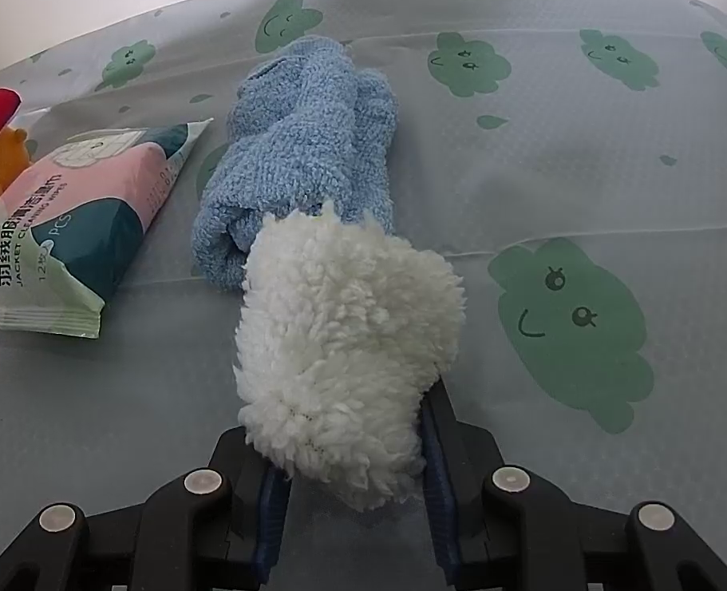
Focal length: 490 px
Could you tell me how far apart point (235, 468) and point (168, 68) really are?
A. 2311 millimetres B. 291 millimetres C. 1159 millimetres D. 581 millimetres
B
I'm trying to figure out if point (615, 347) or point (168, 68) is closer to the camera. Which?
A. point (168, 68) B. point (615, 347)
B
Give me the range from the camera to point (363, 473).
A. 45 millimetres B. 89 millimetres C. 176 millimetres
B
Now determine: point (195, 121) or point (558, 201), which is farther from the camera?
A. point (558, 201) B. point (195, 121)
B
